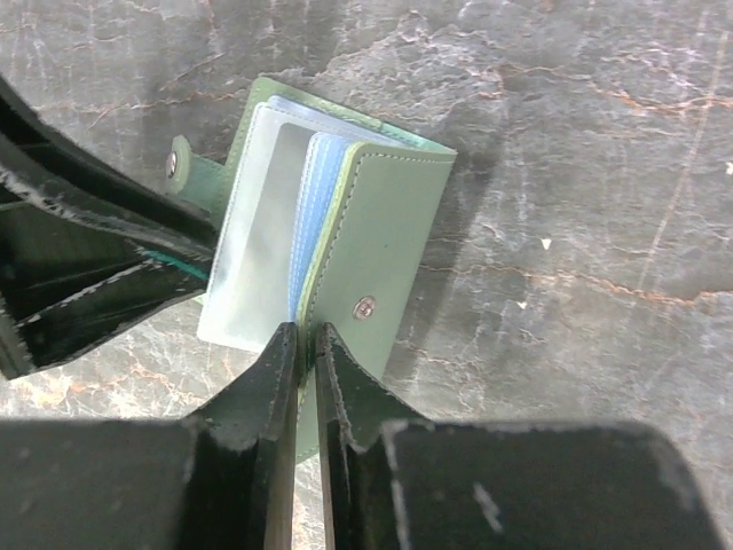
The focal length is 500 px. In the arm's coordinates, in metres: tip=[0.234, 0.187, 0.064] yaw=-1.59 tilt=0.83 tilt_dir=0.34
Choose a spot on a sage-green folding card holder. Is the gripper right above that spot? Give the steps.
Sage-green folding card holder: at (346, 285)
Where the gripper would land: (307, 332)
Gap right in the picture ≈ 0.012 m
Gap up in the picture ≈ 0.014 m
Picture right, in the arm's axes = (cos(yaw), sin(yaw)) = (cos(-1.59), sin(-1.59)) = (-0.019, -1.000)
Picture up, in the arm's axes = (-sin(yaw), cos(yaw)) = (1.000, -0.019)
Move = gap right × picture right + gap up × picture up = 0.012 × (-0.019, -1.000) + 0.014 × (1.000, -0.019) = (0.014, -0.012) m
Goal = tip + move = (0.234, 0.187) + (0.014, -0.012) = (0.248, 0.175) m
Length of the move = √(0.014² + (-0.012)²) = 0.018 m
Lined up (within 0.02 m)? 0.018 < 0.02, so yes
